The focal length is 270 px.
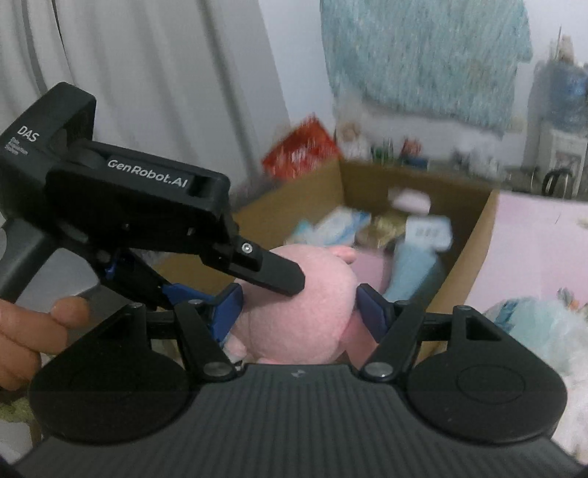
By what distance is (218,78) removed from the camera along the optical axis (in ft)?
4.753

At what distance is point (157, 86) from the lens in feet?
3.723

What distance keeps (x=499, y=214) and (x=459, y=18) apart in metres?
1.512

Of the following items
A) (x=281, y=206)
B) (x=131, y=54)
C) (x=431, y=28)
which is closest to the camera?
(x=281, y=206)

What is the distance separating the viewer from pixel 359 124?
197.5 centimetres

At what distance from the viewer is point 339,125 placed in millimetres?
1987

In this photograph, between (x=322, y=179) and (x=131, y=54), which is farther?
(x=131, y=54)

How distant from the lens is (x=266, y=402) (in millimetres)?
45

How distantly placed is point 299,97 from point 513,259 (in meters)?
1.490

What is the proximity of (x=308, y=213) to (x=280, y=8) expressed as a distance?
4.966ft

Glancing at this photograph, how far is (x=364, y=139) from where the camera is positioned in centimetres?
189.1

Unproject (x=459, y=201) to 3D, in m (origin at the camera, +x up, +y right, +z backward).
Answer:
(0.033, 0.255, -0.374)

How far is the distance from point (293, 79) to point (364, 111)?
669 mm

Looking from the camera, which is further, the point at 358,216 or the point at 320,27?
the point at 320,27

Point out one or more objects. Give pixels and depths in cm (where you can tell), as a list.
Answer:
- shaggy teal cloth (422,54): 141.0 cm
- water dispenser (558,121)
- dark kettle (557,182)
- pink mat (533,250)
- pale curtain (128,73): 98.5 cm

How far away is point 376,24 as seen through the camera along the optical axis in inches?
56.51

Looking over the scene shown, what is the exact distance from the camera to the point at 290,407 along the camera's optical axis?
4.4 centimetres

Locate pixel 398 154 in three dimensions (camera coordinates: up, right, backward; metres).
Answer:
(0.504, 0.756, -1.897)
